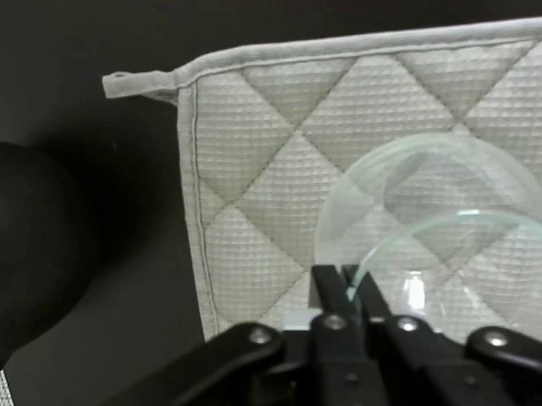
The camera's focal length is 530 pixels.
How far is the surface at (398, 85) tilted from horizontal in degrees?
0 deg.
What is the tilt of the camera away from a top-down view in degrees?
19 deg.
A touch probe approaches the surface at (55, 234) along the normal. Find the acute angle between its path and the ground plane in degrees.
3 deg.
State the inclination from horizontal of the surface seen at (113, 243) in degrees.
0 deg.
